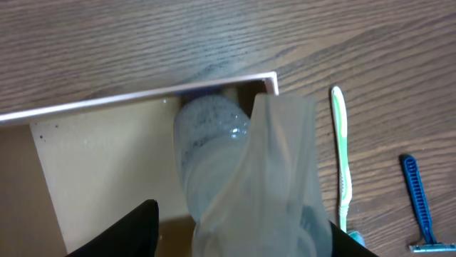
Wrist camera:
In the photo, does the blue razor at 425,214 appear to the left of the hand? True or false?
false
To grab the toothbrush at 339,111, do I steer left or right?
Confirmed: right.
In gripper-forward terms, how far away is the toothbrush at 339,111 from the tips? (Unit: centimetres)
Approximately 13.7 cm.
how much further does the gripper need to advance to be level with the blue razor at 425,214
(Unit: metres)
About 0.113 m along the axis.
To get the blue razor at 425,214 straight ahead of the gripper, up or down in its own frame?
Move down.
